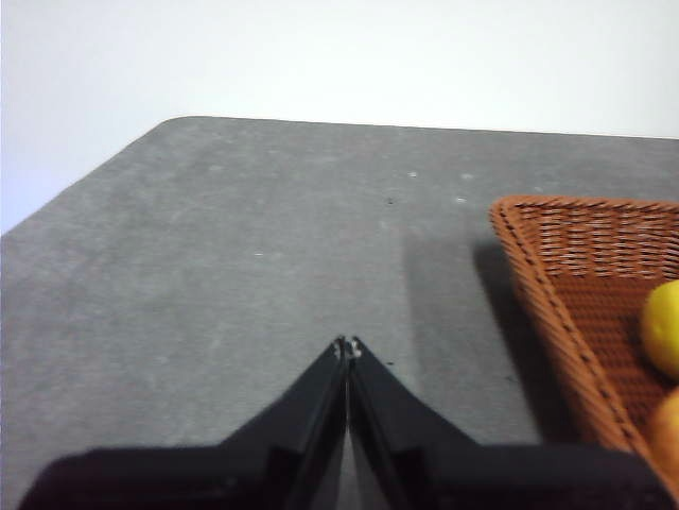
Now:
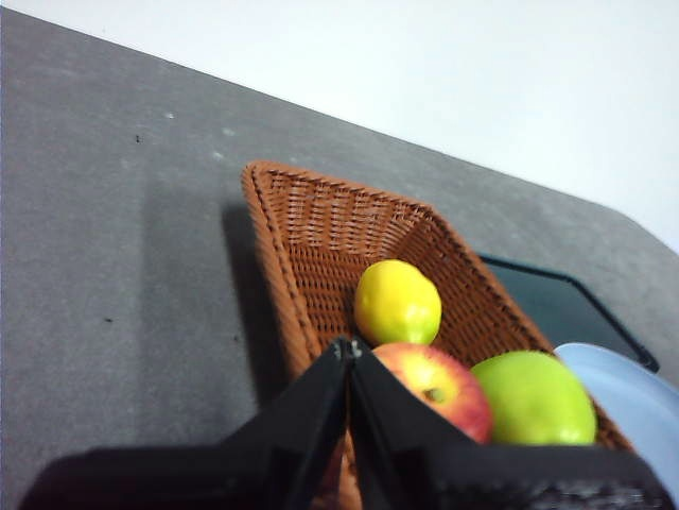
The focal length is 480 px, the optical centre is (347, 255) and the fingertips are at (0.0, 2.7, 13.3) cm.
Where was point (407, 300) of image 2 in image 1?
out of view
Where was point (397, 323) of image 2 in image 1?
out of view
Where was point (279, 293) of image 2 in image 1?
[552, 328]
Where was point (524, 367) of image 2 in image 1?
out of view
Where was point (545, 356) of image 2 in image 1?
out of view
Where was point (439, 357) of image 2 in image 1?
out of view
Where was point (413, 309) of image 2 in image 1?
out of view
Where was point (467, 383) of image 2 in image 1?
out of view
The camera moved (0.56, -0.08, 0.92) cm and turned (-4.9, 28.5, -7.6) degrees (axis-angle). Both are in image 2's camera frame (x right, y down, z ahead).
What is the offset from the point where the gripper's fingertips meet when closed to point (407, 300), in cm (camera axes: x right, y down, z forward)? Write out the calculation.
In image 1: out of view, so can't triangulate
Depth by eye ≈ 30.2 cm
Right of the camera = (x − centre x) × depth ÷ focal length = (407 − 347) × 30.2 ÷ 480 = 3.8 cm
Down from the camera = (y − centre y) × depth ÷ focal length = (300 − 255) × 30.2 ÷ 480 = 2.8 cm
Offset = (right, down, depth) − fingertips = (3.8, 2.8, 30.2) − (0.0, 2.7, 13.3) = (3.8, 0.1, 16.9) cm
If I closed now, would that point be between the fingertips? no
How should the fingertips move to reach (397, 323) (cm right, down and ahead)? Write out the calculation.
In image 1: out of view, so can't triangulate
Depth by eye ≈ 29.6 cm
Right of the camera = (x − centre x) × depth ÷ focal length = (397 − 347) × 29.6 ÷ 480 = 3.1 cm
Down from the camera = (y − centre y) × depth ÷ focal length = (323 − 255) × 29.6 ÷ 480 = 4.2 cm
Offset = (right, down, depth) − fingertips = (3.1, 4.2, 29.6) − (0.0, 2.7, 13.3) = (3.1, 1.5, 16.3) cm
If I closed now, would that point be between the fingertips? no
